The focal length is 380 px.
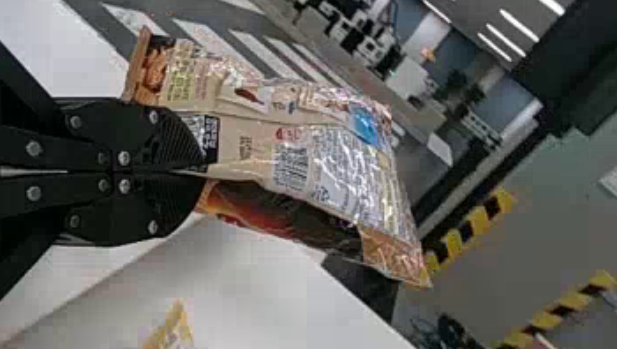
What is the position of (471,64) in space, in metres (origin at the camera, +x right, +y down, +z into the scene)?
(5.557, -3.759, 12.781)

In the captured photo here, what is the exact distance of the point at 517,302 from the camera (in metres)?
2.04

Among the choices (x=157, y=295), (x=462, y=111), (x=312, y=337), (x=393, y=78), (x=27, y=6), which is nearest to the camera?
(x=157, y=295)

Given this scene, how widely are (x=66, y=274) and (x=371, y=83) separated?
734.8 centimetres

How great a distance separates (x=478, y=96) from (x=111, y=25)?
501.19 inches

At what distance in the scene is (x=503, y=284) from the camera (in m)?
2.04

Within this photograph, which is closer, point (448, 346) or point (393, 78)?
point (448, 346)

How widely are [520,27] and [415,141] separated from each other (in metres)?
3.55

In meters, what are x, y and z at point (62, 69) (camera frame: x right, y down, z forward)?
(-0.320, -0.137, 0.503)

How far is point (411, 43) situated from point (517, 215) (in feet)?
41.12

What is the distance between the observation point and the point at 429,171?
503.9 centimetres

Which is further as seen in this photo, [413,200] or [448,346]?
[413,200]

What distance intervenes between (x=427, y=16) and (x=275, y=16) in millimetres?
8400

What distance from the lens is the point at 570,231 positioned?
186.9 centimetres

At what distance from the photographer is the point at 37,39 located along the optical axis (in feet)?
1.70

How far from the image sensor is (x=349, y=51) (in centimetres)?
894.1

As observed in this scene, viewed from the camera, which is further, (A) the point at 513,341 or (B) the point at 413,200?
(B) the point at 413,200

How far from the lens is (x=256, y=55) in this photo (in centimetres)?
408.6

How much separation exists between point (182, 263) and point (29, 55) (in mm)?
327

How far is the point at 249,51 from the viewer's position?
4.04 metres

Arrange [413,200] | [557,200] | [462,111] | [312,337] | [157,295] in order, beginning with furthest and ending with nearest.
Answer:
1. [462,111]
2. [413,200]
3. [557,200]
4. [312,337]
5. [157,295]

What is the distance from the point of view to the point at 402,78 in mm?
8354

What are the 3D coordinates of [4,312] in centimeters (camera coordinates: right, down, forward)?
(-20.1, 9.2, 25.9)
